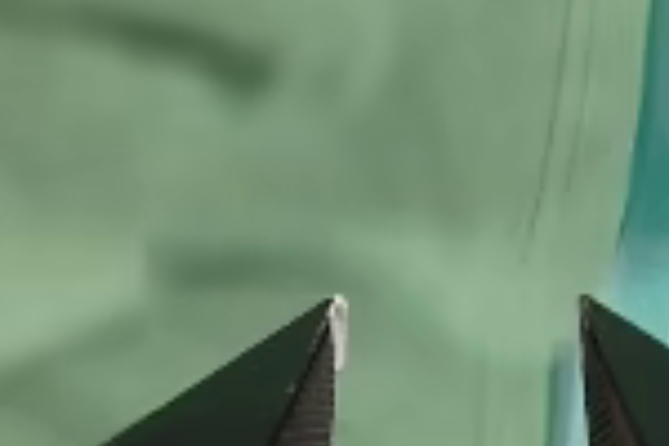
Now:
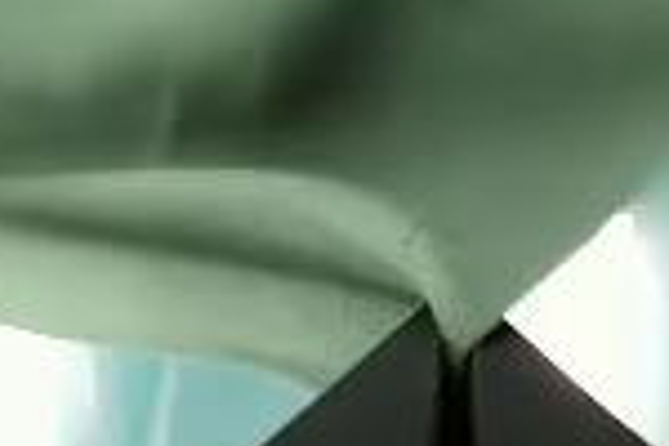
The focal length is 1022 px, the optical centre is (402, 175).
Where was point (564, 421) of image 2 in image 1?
on the gripper
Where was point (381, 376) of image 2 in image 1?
on the gripper
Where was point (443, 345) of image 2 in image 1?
on the gripper
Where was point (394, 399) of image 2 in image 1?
on the gripper
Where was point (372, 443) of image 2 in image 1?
on the gripper
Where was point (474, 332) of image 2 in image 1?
on the gripper
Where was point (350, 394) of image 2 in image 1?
on the gripper
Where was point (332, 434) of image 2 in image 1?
on the gripper
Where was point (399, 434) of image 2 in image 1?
on the gripper
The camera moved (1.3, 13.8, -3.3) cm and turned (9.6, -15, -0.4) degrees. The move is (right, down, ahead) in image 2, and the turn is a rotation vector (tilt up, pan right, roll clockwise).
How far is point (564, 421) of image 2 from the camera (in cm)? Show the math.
In image 1: it moves with the camera, so can't triangulate
Estimated depth ≈ 11.9 cm
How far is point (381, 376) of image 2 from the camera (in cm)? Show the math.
In image 1: it moves with the camera, so can't triangulate
Estimated depth ≈ 13.3 cm
